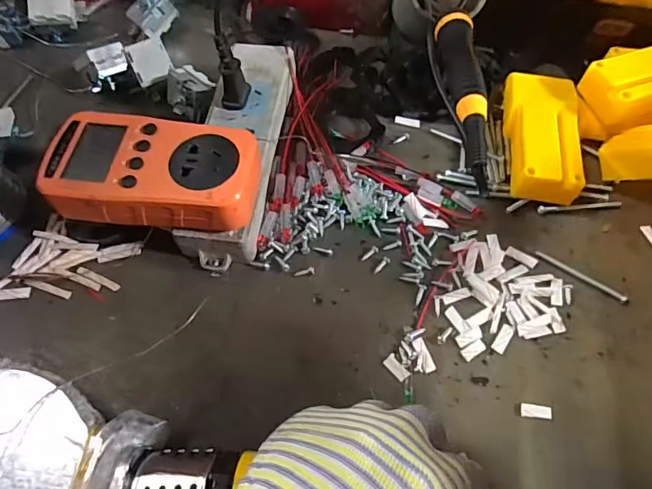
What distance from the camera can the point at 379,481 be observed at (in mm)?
175

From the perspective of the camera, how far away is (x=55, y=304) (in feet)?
1.008

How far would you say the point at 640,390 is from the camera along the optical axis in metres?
0.293

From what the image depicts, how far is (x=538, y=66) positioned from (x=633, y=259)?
0.194 meters

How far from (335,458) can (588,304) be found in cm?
22.0

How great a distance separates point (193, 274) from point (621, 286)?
0.953ft

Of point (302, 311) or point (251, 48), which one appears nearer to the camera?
point (302, 311)

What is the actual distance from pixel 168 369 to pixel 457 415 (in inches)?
6.95

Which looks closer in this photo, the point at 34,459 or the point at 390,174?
the point at 34,459

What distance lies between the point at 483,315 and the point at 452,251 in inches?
1.91

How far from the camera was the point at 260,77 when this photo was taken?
0.364 m

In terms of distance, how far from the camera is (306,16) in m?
0.434

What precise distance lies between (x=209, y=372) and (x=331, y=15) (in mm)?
326

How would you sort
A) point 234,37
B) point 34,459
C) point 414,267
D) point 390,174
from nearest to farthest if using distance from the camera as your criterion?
1. point 34,459
2. point 414,267
3. point 390,174
4. point 234,37

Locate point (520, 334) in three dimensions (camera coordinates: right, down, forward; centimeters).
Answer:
(12.3, 5.7, 30.5)

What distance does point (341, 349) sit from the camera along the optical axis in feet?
0.974

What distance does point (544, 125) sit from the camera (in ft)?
1.150

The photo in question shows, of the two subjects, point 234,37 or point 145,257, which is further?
point 234,37

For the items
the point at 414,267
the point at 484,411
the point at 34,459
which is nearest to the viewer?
the point at 34,459

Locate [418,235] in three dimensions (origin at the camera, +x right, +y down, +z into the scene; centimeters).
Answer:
(6.5, -0.6, 33.7)

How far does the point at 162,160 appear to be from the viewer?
0.283 meters

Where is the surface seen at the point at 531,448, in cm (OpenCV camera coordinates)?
(11.7, 11.7, 27.3)

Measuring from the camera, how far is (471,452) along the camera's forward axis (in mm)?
272
